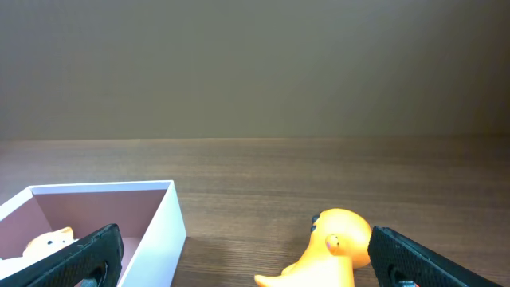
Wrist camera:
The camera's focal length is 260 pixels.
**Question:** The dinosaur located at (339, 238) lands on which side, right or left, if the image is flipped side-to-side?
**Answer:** Left

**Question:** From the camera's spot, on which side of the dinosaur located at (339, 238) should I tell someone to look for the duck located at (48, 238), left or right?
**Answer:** Left

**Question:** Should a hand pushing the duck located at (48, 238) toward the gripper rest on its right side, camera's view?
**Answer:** No

